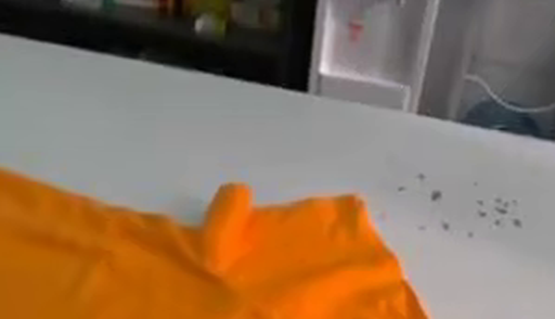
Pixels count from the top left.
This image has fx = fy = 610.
How far away from the viewer does the surface at (342, 223) sit? (in millimetres) No need to be exact. Return JSON. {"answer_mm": 453}
How far away from the viewer does the surface at (522, 78) sit? (in millimetres) No need to be exact. Return JSON. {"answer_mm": 1875}
How far away from the viewer does the surface at (422, 67) sit? (in millimetres) No need to be exact. Return JSON. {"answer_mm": 1561}
How far away from the viewer does the surface at (8, 286) sit? (in millimetres) No need to be exact. Return JSON. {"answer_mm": 378}
How far away from the viewer does the surface at (435, 290) sit? (in millimetres) No need to be exact. Return JSON. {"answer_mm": 396}
How far away from the viewer does the surface at (103, 303) sit? (in millimetres) No need to be exact. Return JSON. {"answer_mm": 371}
